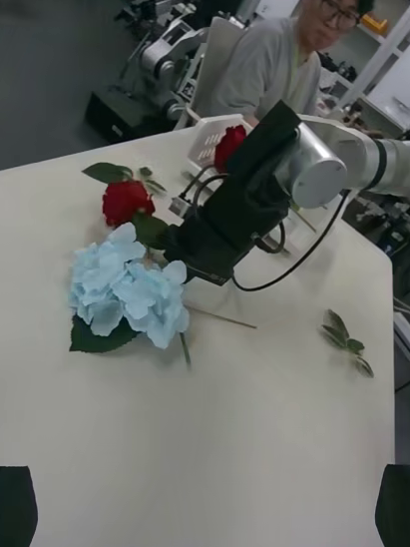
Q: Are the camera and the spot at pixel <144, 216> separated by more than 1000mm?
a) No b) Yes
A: a
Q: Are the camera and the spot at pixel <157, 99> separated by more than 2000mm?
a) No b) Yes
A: b
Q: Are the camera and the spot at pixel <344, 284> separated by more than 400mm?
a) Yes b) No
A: a
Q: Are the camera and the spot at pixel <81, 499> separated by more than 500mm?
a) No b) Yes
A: a
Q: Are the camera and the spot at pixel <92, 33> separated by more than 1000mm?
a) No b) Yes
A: b
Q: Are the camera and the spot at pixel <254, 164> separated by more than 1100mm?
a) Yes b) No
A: b
